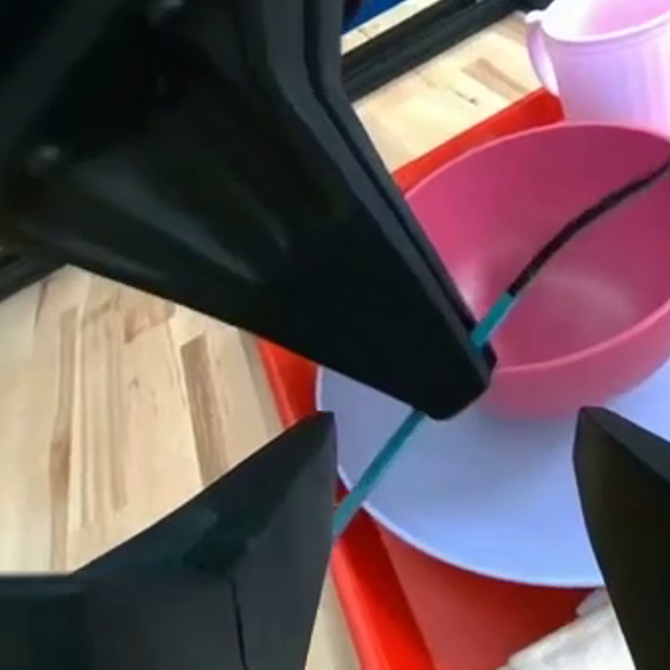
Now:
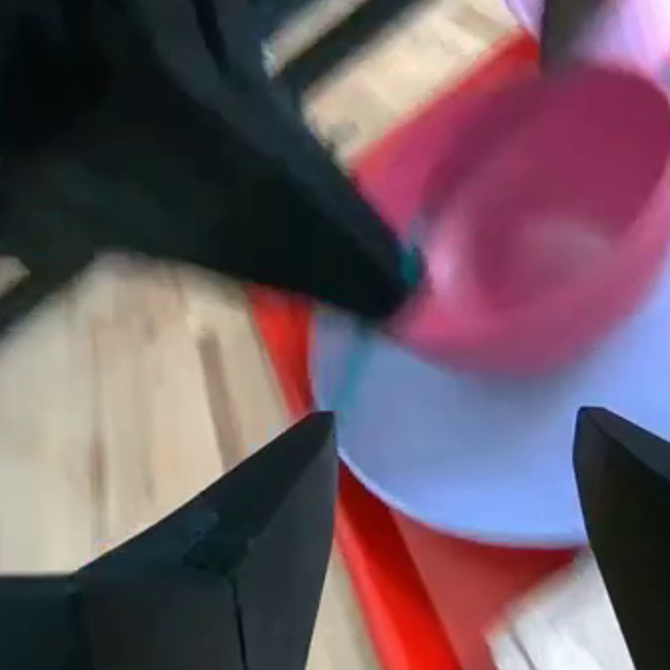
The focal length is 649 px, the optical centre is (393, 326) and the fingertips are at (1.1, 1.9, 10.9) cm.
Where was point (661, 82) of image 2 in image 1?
out of view
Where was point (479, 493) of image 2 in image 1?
[486, 528]
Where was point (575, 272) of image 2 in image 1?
[590, 329]
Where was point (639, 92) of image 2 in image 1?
out of view
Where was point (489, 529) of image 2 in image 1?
[495, 563]
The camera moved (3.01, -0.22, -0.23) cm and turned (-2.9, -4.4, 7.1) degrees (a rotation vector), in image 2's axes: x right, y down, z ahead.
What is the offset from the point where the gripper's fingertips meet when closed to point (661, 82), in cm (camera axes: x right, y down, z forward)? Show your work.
In image 1: out of view, so can't triangulate
Estimated depth ≈ 24.3 cm
Right of the camera = (x - centre x) × depth / focal length = (661 - 393) × 24.3 / 649 = 10.0 cm
Down from the camera = (y - centre y) × depth / focal length = (82 - 326) × 24.3 / 649 = -9.1 cm
From the fingertips = (right, down, depth) - fingertips = (10.0, -9.1, 24.3) - (1.1, 1.9, 10.9) = (8.9, -11.0, 13.4) cm
Between the fingers? no
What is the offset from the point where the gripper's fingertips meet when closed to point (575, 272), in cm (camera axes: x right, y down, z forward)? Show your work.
In image 1: (590, 329)
Lens distortion: small
Corrected for the turn = (590, 329) rotated by (2.9, 4.4, -7.1) degrees = (643, 268)
Parallax in x = 643 - 575 = 68 px
Pixels from centre = 643 - 393 = 250 px
Depth = (focal length × move right - pixels from centre × move ahead) / parallax = (649 × 3.01 - 250 × (-0.23)) / 68 = (1953.49 - (-57.5)) / 68 = 2010.99 / 68 = 29.6 cm
Right of the camera = (x - centre x) × depth / focal length = (575 - 393) × 29.6 / 649 = 8.3 cm
Down from the camera = (y - centre y) × depth / focal length = (272 - 326) × 29.6 / 649 = -2.5 cm
From the fingertips = (right, down, depth) - fingertips = (8.3, -2.5, 29.6) - (1.1, 1.9, 10.9) = (7.2, -4.4, 18.7) cm
Between the fingers? no
